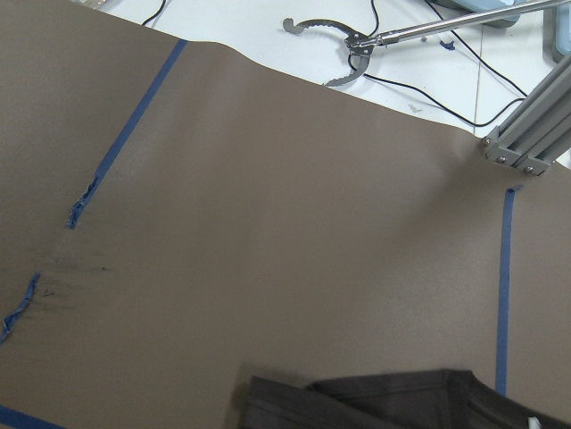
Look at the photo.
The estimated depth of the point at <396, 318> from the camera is 0.367 m.
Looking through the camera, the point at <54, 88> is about 0.424 m away.
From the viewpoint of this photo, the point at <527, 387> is 0.357 m away.
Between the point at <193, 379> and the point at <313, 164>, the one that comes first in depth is the point at <193, 379>.
